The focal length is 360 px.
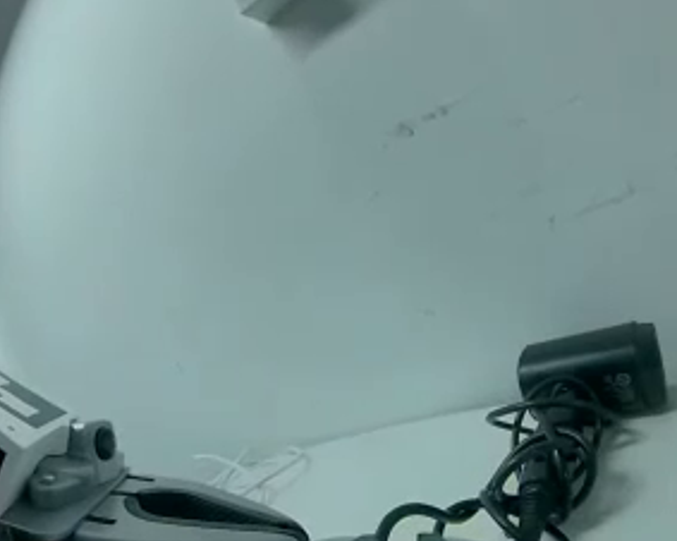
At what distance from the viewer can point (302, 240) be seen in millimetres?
466

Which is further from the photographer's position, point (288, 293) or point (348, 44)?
point (288, 293)

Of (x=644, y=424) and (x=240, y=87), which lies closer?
(x=644, y=424)

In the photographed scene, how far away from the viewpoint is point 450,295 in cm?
38.0

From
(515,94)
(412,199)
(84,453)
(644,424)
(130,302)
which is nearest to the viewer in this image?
(84,453)

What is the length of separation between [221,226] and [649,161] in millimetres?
522

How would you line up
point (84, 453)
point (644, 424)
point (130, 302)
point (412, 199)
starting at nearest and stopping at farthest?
point (84, 453) < point (644, 424) < point (412, 199) < point (130, 302)

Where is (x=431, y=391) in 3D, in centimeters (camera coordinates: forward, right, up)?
(40.6, 11.2, -14.4)

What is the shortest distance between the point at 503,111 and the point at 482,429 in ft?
1.06

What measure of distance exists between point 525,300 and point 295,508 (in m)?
0.35

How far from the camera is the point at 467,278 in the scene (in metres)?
0.37

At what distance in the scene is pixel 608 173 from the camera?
0.28 meters

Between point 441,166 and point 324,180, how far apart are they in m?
0.14

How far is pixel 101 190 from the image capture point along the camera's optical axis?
2.261 feet

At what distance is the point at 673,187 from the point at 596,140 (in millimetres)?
84

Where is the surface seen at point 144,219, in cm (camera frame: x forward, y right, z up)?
(62.6, -33.9, 9.9)

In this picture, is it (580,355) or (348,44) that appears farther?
(348,44)

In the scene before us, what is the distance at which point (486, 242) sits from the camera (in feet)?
1.16

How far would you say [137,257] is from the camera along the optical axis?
65.9 centimetres

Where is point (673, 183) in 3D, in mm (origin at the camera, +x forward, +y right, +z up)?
(254, 297, 99)

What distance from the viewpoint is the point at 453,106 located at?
352 millimetres

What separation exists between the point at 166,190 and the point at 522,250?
1.749 feet

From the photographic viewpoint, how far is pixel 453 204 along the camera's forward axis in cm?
36.7
